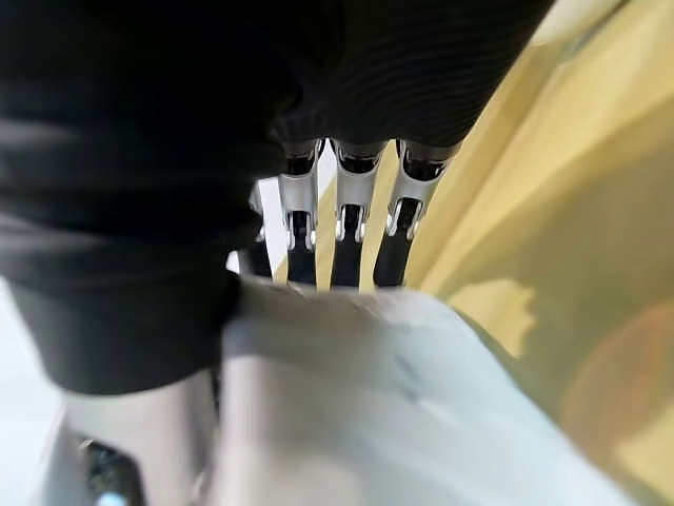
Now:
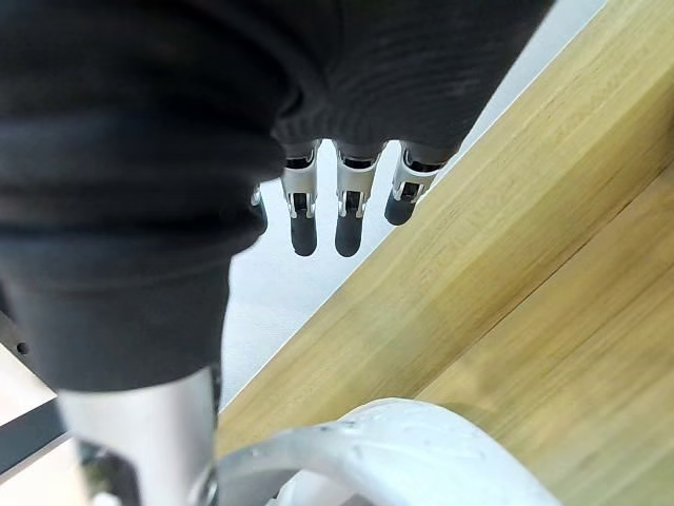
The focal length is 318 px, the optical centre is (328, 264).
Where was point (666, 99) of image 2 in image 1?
out of view
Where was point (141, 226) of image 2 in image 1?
on the gripper
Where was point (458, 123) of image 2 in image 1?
on the gripper
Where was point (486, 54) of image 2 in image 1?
on the gripper
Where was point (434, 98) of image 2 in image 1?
on the gripper
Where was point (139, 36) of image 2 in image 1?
on the gripper
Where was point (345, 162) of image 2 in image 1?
on the gripper
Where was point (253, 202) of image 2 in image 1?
on the gripper
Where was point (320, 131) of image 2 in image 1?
on the gripper
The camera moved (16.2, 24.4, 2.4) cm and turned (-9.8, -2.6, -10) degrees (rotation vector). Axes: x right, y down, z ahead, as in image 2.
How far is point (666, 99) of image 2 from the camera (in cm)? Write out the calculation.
In image 1: out of view, so can't triangulate
Depth by eye ≈ 13.6 cm
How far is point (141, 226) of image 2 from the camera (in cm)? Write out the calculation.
In image 1: it moves with the camera, so can't triangulate
Depth by eye ≈ 4.4 cm
